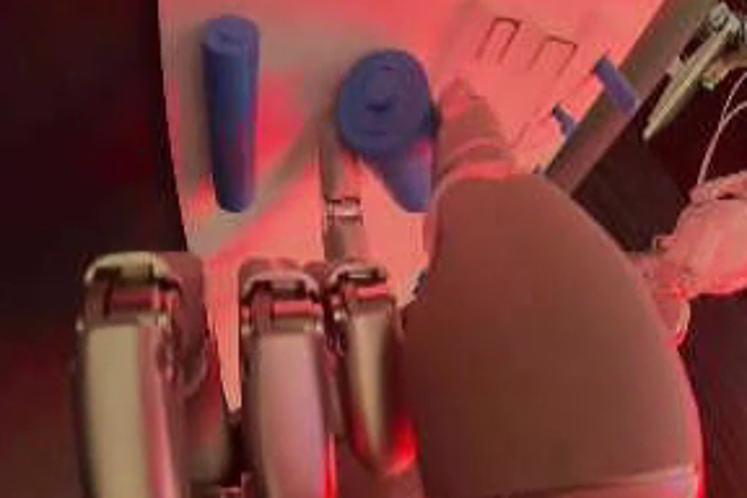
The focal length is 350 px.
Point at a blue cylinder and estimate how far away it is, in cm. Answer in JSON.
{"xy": [229, 110], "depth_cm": 7.8}
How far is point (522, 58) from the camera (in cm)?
15.3
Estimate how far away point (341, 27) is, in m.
0.102
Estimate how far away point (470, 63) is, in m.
0.136
